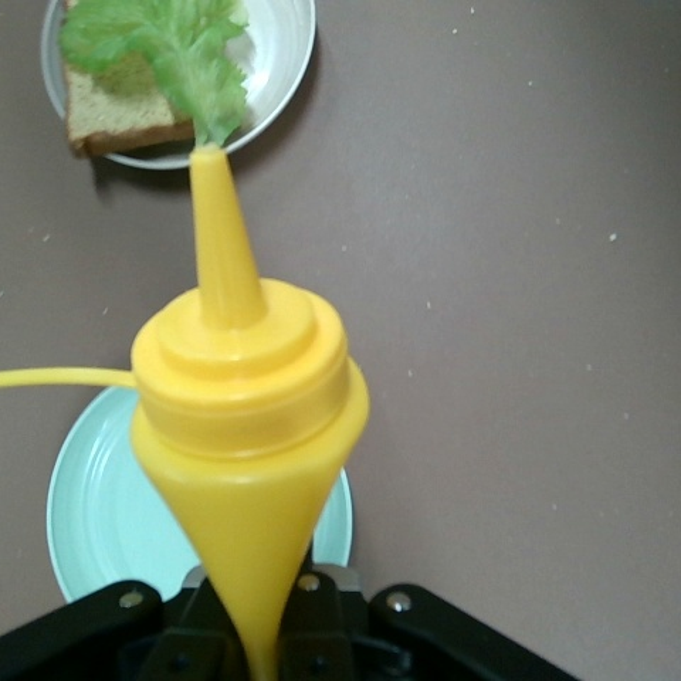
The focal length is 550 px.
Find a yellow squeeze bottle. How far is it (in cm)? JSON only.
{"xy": [250, 419], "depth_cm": 8.7}
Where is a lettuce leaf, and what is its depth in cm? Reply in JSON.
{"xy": [180, 36], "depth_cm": 36.4}
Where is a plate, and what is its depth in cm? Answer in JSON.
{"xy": [271, 53], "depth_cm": 38.1}
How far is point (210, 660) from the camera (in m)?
0.087
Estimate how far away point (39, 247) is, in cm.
40.0
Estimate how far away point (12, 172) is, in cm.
40.9
